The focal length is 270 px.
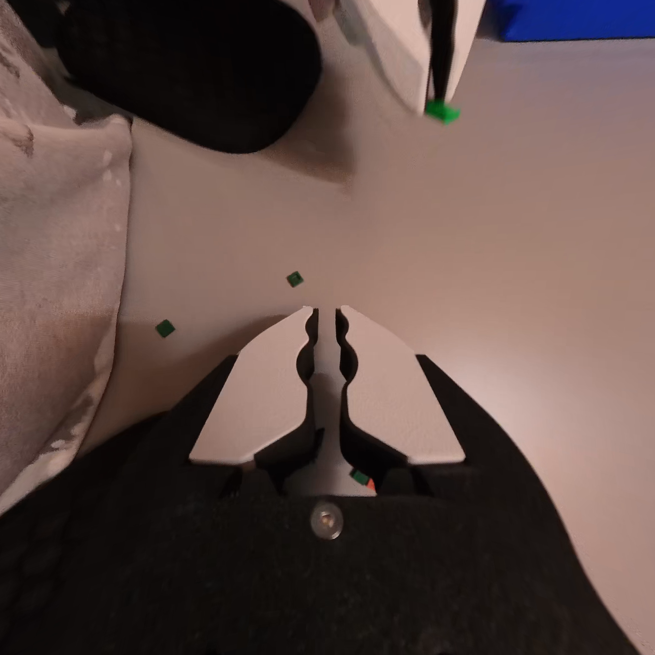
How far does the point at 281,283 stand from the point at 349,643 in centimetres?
16.2

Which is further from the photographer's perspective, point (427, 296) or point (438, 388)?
point (427, 296)

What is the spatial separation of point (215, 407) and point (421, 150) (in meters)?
0.223

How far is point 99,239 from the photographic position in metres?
0.149

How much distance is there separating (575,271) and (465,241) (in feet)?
0.258

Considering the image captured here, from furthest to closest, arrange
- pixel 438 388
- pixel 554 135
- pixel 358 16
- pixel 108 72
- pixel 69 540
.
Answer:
pixel 554 135 > pixel 108 72 > pixel 69 540 > pixel 358 16 > pixel 438 388

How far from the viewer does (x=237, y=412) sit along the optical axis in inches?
2.92

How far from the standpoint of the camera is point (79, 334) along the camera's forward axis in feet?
0.445

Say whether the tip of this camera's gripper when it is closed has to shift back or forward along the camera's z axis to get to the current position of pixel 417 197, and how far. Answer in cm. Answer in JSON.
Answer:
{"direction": "forward", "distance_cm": 5.2}

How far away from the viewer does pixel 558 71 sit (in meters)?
0.224

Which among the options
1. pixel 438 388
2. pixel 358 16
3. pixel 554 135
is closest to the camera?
pixel 438 388

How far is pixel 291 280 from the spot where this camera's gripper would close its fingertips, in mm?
47

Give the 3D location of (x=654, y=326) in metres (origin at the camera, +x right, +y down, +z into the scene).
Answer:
(0.219, 0.000, 0.184)

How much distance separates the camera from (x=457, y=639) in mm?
38

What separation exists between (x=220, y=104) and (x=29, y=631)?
0.964ft

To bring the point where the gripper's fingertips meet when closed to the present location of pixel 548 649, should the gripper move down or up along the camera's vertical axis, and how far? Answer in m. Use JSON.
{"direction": "down", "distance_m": 0.052}

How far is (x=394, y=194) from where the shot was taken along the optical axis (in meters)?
0.195

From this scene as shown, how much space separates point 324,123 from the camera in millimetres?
204

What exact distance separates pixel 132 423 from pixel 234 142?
19.0 cm

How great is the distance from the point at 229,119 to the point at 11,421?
197 millimetres

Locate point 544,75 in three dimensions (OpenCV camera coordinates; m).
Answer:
(0.175, -0.204, 0.222)

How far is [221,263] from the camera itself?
17.9 centimetres

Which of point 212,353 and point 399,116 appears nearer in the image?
point 212,353

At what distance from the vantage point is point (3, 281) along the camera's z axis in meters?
0.097

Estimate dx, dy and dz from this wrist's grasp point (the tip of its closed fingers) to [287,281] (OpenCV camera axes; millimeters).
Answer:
(-26, -21, 35)

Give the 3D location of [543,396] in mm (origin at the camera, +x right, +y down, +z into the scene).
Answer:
(135, 43, 172)
